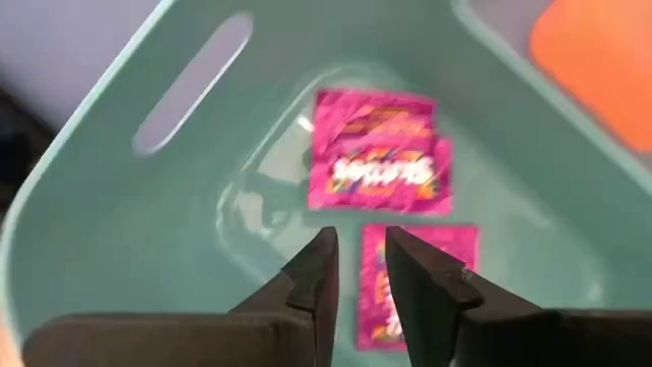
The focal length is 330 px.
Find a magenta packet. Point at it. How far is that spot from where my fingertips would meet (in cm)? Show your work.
Where the fingertips would meet: at (359, 244), depth ≈ 11.0 cm
Magenta packet: at (381, 156), depth ≈ 20.8 cm
Forward = object depth - fingertip depth = 20.8 - 11.0 = 9.8 cm
Right of the fingertips ≈ 2.3 cm
Down from the fingertips ≈ -3.8 cm
Straight-line distance = sqrt(forward^2 + right^2 + down^2) = sqrt(9.8^2 + 2.3^2 + (-3.8)^2) = 10.8 cm
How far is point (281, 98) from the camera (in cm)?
20.9
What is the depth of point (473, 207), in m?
0.218
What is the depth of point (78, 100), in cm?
21.5
